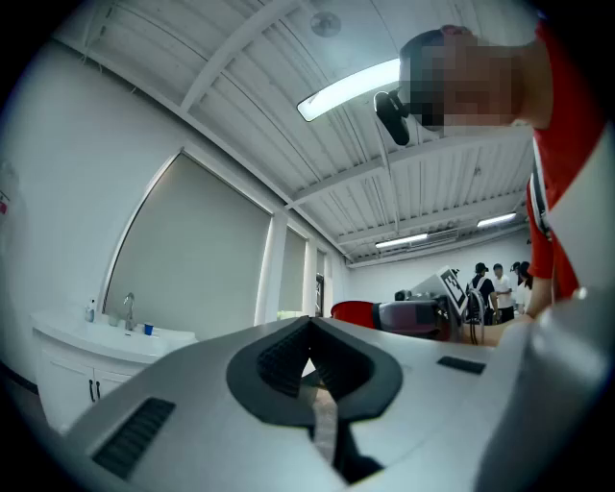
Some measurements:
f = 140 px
please estimate depth for the surface at (253,202)
(in meters) Number only.
Answer: 2.01
please estimate depth for the surface at (179,295)
(in meters) Number only.
Answer: 1.02
please estimate depth for the surface at (240,219)
(in meters) Number only.
Answer: 1.81
please estimate depth for the surface at (314,126)
(in meters) Number only.
Answer: 1.37
